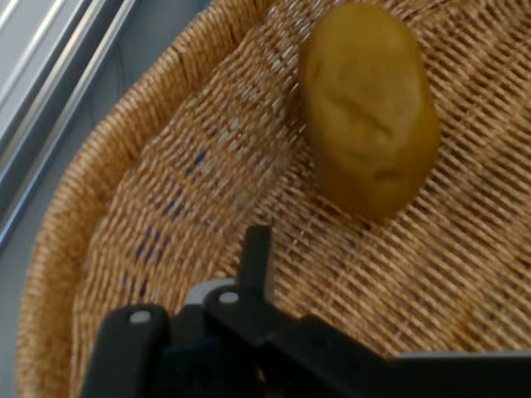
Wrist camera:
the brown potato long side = 9 cm
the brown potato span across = 5 cm
